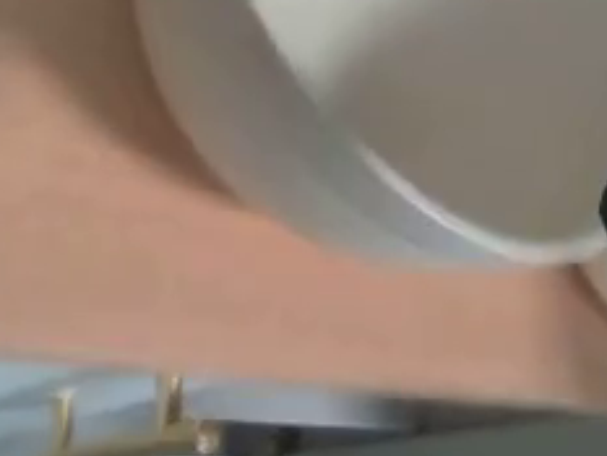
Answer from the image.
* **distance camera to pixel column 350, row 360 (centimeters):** 21.8
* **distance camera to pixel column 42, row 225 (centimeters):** 16.8
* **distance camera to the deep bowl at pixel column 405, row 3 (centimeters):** 24.4
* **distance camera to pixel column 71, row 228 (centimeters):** 17.3
